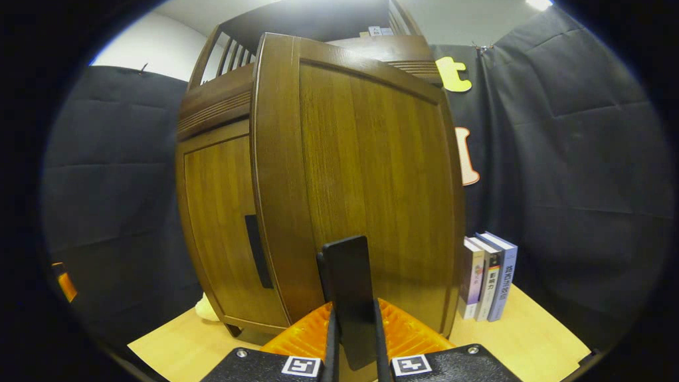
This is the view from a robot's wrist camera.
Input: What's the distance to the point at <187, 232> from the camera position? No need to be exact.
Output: 0.37 m
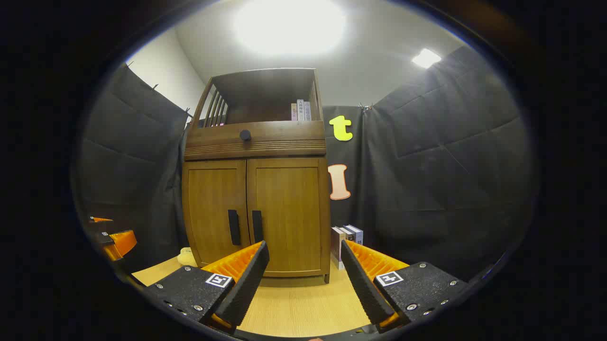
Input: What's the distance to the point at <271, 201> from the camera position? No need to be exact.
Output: 0.47 m
